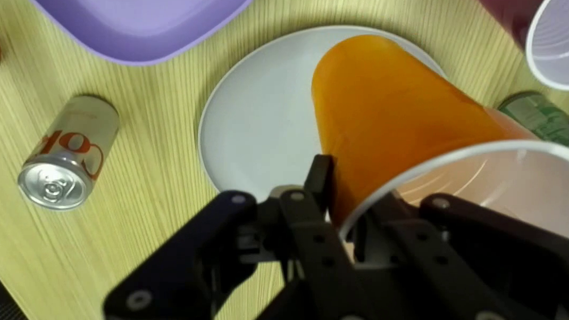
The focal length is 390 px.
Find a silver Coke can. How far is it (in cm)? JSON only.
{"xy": [65, 161], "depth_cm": 30.7}
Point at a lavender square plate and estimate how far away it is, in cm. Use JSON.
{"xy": [138, 1], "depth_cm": 33.1}
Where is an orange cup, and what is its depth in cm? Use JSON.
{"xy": [417, 142], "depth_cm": 12.1}
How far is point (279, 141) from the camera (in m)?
0.415
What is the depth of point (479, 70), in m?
0.366
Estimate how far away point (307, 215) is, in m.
0.117
